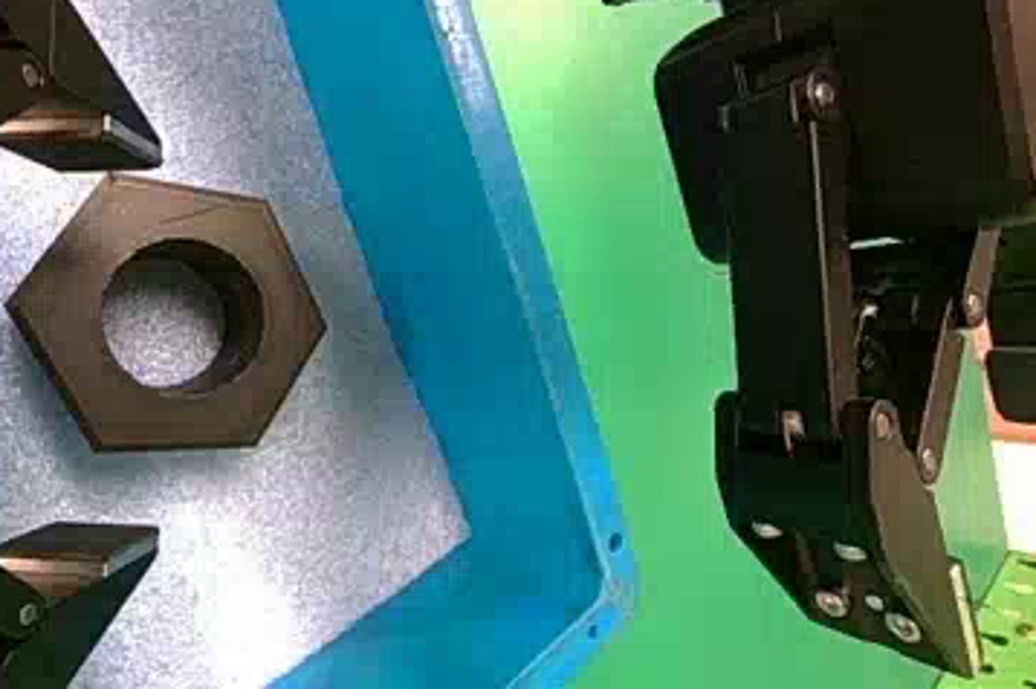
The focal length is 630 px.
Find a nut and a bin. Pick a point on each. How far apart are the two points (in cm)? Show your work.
Nut: at (279, 322), depth ~ 22.0 cm
Bin: at (504, 285), depth ~ 23.5 cm
Gap in the image plane ~ 8.2 cm
Depth gap = 23.5 - 22.0 = 1.5 cm
Total distance = sqrt(gap in the image plane**2 + depth gap**2) = sqrt(8.2**2 + 1.5**2) = 8.3 cm
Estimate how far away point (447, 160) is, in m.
0.233
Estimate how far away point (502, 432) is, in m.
0.266
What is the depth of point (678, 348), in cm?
43.1
